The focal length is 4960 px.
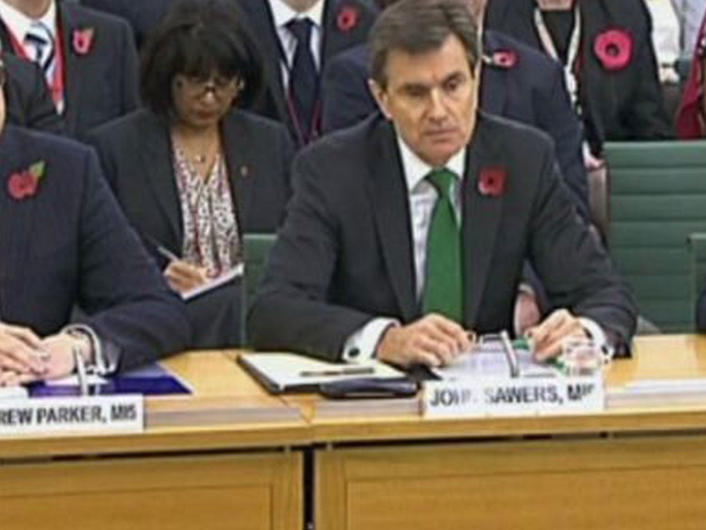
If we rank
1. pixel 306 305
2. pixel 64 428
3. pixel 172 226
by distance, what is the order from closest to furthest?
1. pixel 64 428
2. pixel 306 305
3. pixel 172 226

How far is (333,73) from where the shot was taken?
1166 centimetres

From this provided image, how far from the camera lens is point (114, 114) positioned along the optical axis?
40.5 feet

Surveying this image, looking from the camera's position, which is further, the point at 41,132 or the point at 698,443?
the point at 41,132

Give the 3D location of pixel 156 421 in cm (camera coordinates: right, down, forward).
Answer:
(-30, 24, 765)

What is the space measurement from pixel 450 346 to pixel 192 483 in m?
0.92

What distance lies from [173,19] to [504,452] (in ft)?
12.6

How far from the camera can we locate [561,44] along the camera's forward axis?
1268 cm

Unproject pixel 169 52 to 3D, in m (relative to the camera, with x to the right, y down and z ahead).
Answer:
(-0.42, -0.49, 11.45)

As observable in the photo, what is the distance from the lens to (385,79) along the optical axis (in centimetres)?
936

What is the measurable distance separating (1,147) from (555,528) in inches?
70.7

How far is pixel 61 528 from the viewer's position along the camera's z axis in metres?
7.53

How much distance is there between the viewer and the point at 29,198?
30.0 feet

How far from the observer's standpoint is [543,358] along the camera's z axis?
334 inches

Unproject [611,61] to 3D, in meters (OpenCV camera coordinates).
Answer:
(0.66, -0.52, 12.74)

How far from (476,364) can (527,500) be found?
0.70 metres

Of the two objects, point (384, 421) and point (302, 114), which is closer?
point (384, 421)

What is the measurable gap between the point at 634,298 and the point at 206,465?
3.84m

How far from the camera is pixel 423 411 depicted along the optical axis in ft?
25.5

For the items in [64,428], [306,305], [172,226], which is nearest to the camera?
[64,428]

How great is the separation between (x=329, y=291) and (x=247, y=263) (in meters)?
0.46

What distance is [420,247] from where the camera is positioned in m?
9.48

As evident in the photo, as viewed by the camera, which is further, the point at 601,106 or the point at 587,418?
the point at 601,106
